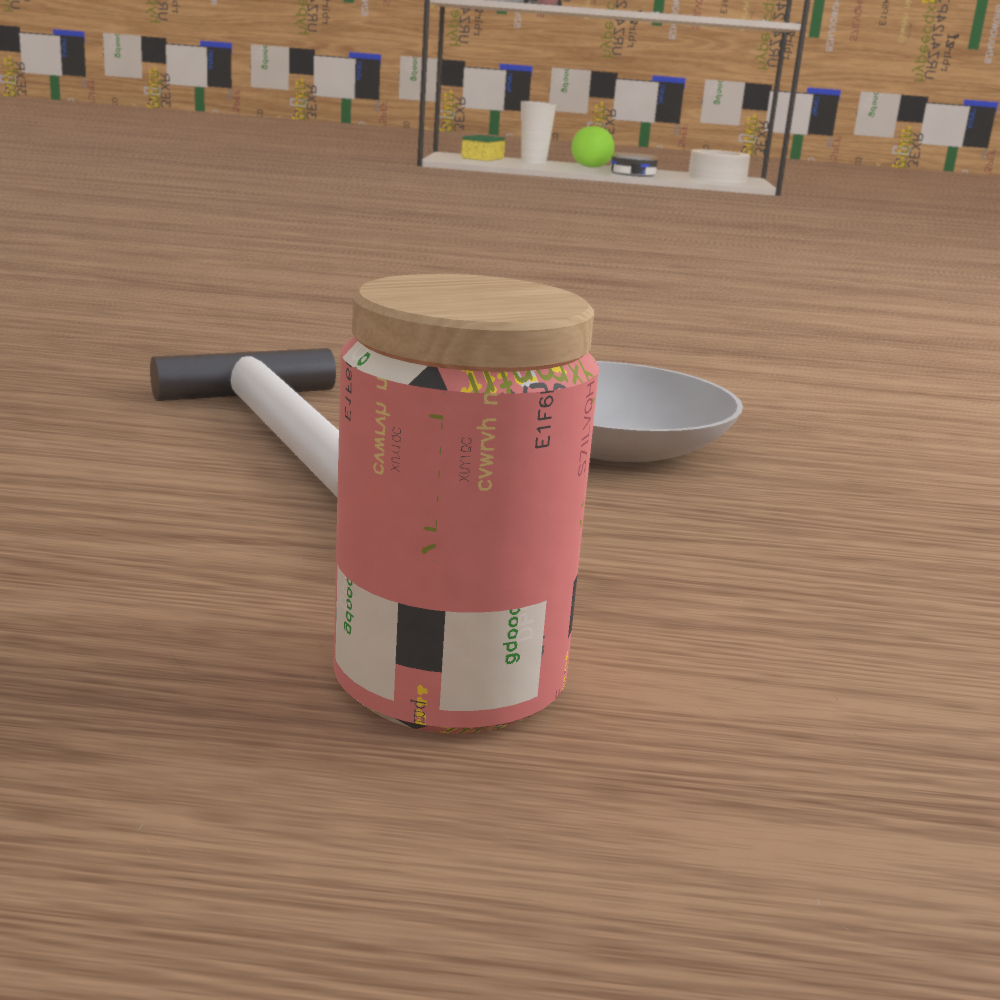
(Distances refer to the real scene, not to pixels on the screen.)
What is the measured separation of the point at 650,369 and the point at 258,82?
2.59 metres

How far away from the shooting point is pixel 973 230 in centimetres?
182.6

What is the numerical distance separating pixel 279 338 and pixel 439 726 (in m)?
0.55

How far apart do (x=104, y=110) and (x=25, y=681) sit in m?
2.77

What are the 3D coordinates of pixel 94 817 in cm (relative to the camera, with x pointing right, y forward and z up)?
(-11.6, 33.8, -9.1)

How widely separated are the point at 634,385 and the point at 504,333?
1.351 feet

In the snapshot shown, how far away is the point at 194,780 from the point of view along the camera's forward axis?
358 mm

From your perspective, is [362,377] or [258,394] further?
[258,394]

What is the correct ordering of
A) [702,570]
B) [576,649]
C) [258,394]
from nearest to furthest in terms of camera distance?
[576,649] < [702,570] < [258,394]

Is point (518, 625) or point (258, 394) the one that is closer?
point (518, 625)

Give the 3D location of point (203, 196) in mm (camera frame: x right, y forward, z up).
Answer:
(-394, 1564, 403)

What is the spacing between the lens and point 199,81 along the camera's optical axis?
3.03 metres

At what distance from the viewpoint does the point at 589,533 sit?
564 mm

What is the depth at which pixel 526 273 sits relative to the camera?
1.20 meters

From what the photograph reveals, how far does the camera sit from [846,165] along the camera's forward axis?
2910mm

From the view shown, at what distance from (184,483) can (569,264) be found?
763 millimetres

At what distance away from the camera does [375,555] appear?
372mm

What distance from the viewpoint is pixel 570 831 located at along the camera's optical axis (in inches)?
13.68

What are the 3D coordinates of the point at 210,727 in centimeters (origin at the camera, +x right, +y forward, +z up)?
(-9.5, 38.5, -7.4)

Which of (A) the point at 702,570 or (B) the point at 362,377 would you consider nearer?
(B) the point at 362,377

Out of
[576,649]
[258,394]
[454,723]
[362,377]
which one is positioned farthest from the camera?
[258,394]

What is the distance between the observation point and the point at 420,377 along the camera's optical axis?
1.138 ft

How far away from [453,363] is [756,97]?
112.03 inches
